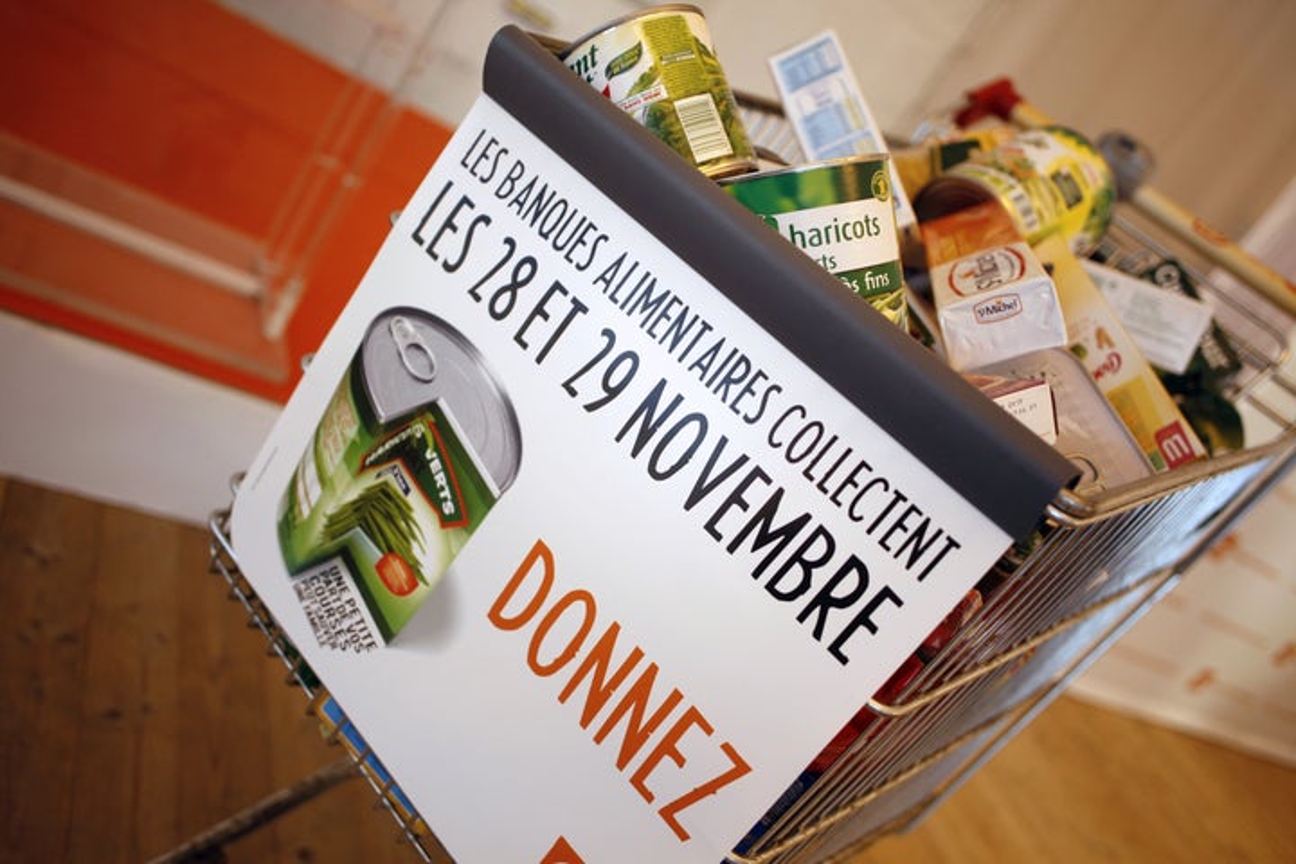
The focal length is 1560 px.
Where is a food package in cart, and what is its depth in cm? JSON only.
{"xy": [1118, 362], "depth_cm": 101.0}
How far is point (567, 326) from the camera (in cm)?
78.1
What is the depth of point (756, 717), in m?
0.737
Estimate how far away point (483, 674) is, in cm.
81.1
